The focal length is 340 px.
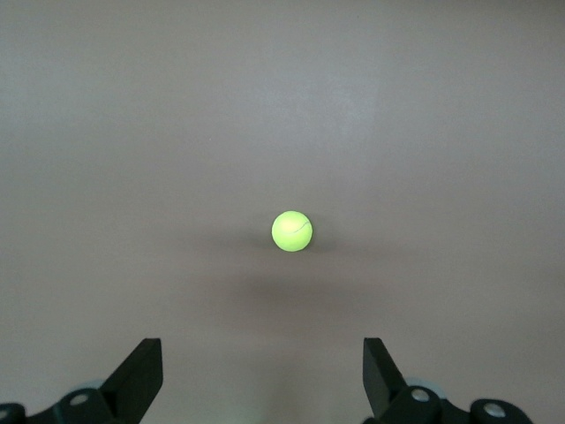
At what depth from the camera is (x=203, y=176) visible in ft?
1.92

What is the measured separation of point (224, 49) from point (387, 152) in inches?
12.21

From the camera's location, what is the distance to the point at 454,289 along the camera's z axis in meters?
0.58

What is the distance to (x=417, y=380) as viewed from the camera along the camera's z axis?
1.971 feet

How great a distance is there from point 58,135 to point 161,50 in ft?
0.78

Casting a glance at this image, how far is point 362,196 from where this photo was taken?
0.57 metres

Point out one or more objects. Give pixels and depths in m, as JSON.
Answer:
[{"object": "ball", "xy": [291, 230], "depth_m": 0.532}]

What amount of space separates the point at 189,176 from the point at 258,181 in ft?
0.39

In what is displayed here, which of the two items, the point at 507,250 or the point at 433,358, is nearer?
the point at 507,250

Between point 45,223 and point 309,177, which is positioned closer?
point 309,177

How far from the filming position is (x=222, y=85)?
21.86 inches

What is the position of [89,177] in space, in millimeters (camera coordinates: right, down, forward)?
(-348, -67, 604)

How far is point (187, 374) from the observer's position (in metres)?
0.66

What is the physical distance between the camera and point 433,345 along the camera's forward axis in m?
0.60

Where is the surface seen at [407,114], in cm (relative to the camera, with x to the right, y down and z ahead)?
(19.3, -16.0, 53.9)

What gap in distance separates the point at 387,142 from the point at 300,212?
0.18m

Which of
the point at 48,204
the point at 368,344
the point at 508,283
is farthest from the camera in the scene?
the point at 48,204

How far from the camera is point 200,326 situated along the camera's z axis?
0.64 metres
